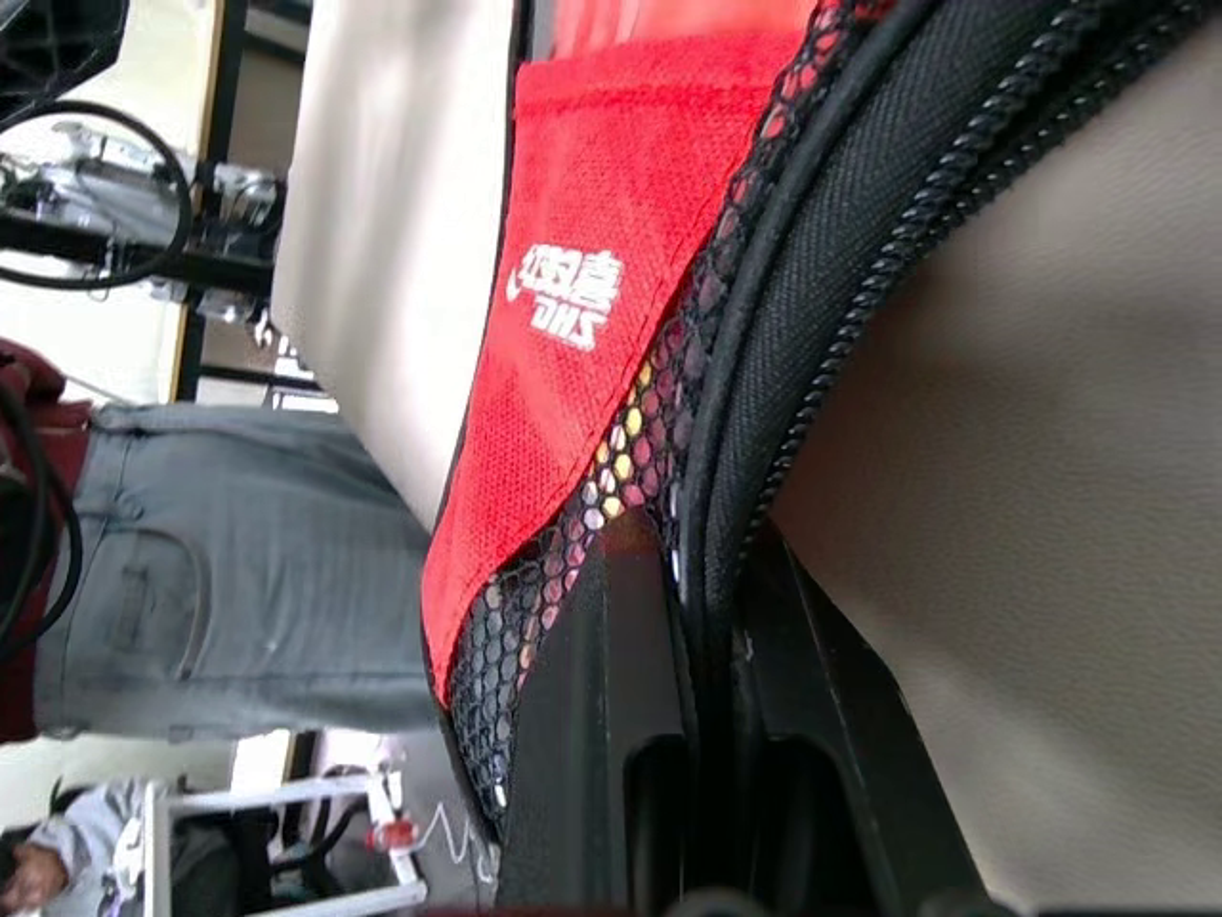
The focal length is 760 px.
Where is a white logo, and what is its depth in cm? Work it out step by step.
Position in the image: (575, 285)
Opposite edges: (543, 330), (580, 250)
Size in the image = √((580 − 543)² + (330 − 250)²) = 88 px
True size ≈ 1.5 cm
Depth = focal length × true size / size in the image = 760 × 1.5 / 88 = 13.0 cm
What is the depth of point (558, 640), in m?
0.069
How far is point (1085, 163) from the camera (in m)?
0.077
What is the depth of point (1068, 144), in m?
0.075
